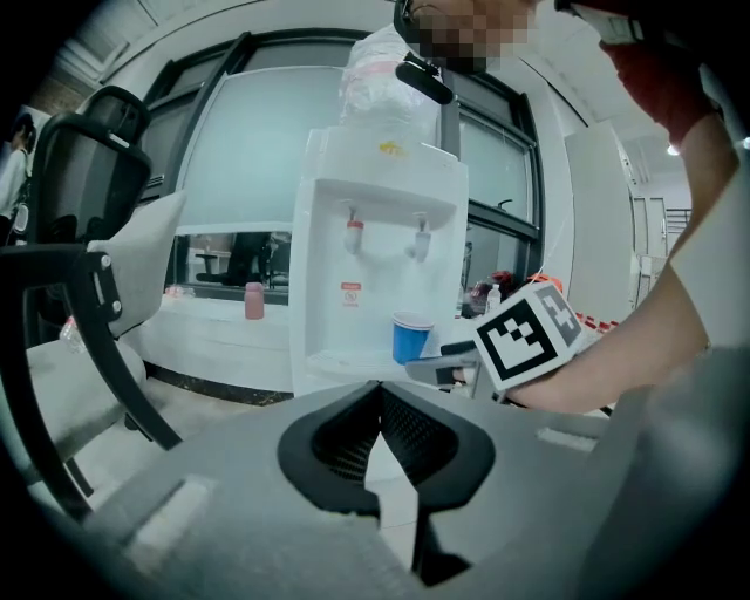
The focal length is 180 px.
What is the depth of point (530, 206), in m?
1.058
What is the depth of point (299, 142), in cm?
75.0
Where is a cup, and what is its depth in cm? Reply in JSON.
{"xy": [413, 328], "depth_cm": 27.1}
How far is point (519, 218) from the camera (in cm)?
101.2
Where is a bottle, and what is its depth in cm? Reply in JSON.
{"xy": [493, 299], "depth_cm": 80.4}
